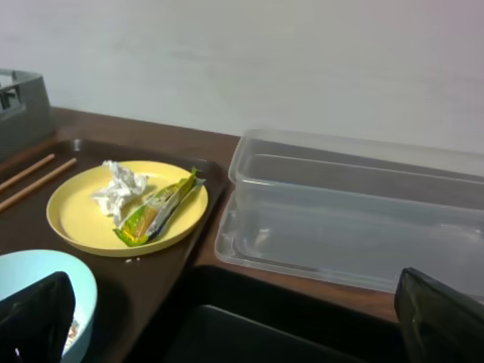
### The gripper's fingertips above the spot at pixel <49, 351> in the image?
Yes.

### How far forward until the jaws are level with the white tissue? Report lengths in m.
0.282 m.

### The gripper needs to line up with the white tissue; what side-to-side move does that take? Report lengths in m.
Left by 0.124 m.

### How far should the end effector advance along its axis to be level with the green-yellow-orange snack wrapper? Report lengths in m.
0.228 m.

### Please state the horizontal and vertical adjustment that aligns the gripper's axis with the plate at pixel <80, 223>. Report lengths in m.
Left by 0.172 m and down by 0.130 m.

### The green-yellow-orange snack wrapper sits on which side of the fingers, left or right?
Left.

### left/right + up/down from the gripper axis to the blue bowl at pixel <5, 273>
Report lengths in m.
Left by 0.179 m and down by 0.105 m.

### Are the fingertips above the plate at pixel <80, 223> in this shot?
No.

